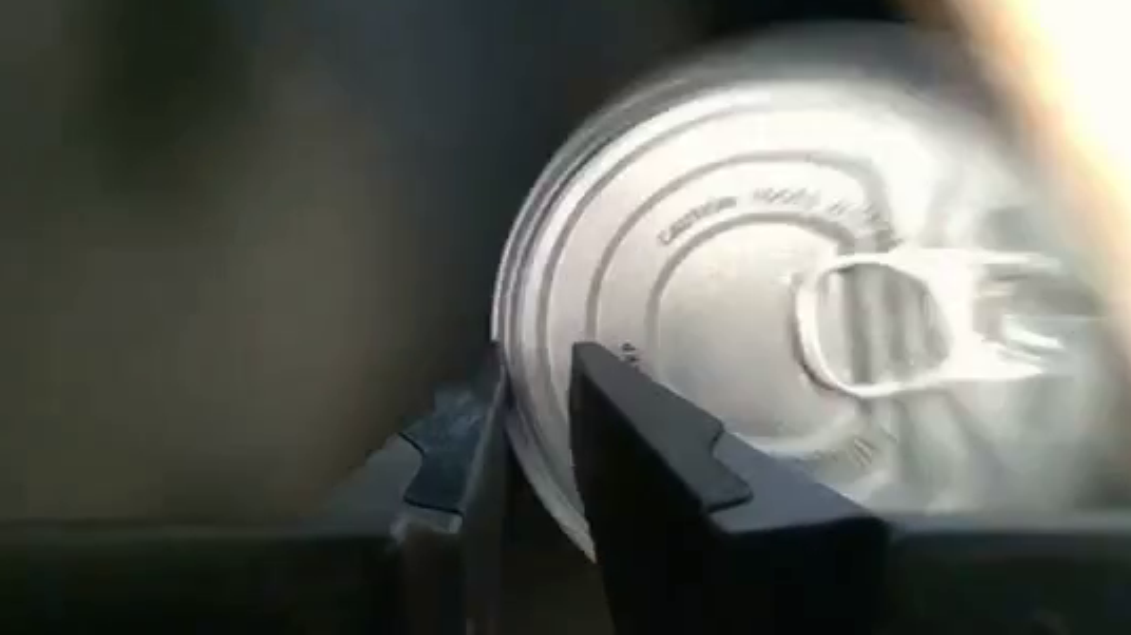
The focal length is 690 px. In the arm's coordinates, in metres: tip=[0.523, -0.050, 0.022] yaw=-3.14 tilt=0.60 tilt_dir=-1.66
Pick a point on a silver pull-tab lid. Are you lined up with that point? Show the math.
Silver pull-tab lid: at (783, 287)
Going straight down, the gripper lands at: (537, 374)
Error right in the picture: about 0.040 m
Error up in the picture: about 0.014 m
Picture right, in the arm's axes = (cos(yaw), sin(yaw)) = (cos(-3.14), sin(-3.14)) = (-1.000, -0.002)
Picture up, in the arm's axes = (-sin(yaw), cos(yaw)) = (0.002, -1.000)
Move = error right * picture right + error up * picture up = 0.040 * (-1.000, -0.002) + 0.014 * (0.002, -1.000) = (-0.040, -0.014) m
Target = tip + move = (0.523, -0.050) + (-0.040, -0.014) = (0.483, -0.064) m
Distance to move = sqrt((-0.040)^2 + (-0.014)^2) = 0.042 m
Lined up (within 0.02 m)? 0.042 >= 0.02, so no
